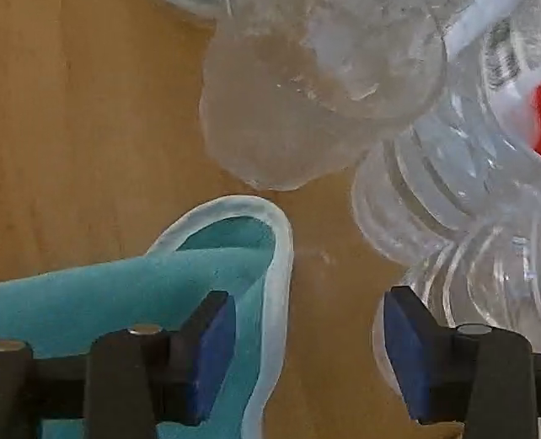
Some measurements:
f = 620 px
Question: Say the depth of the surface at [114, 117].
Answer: 253 mm, roughly.

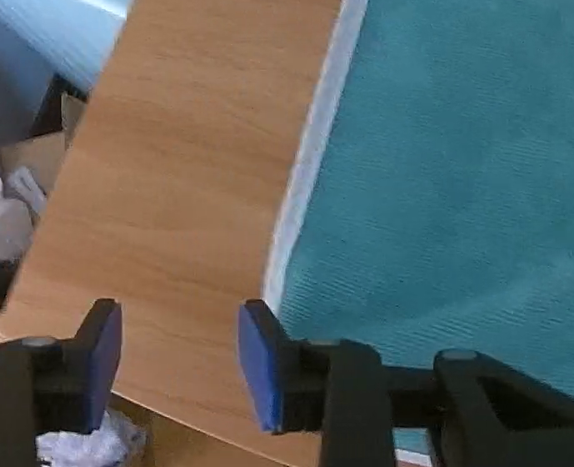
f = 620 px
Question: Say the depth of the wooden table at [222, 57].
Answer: 214 mm, roughly.

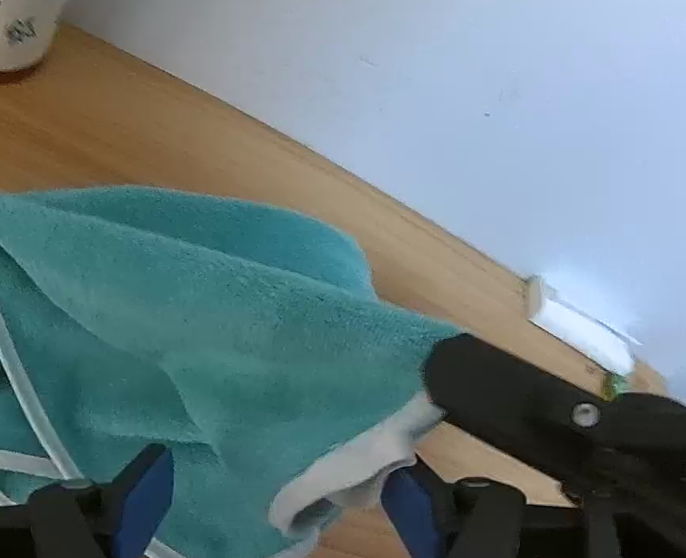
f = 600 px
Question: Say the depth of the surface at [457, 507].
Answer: 98 mm, roughly.

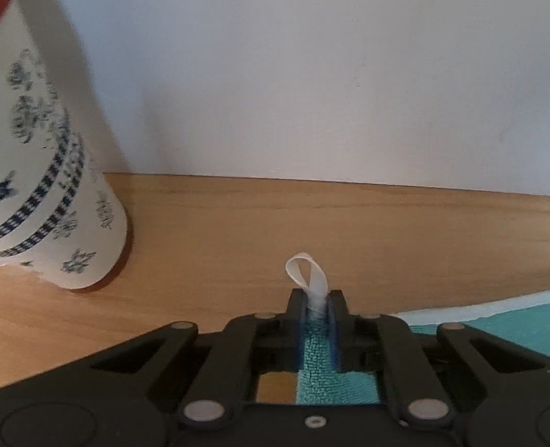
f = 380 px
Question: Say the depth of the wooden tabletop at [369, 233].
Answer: 184 mm, roughly.

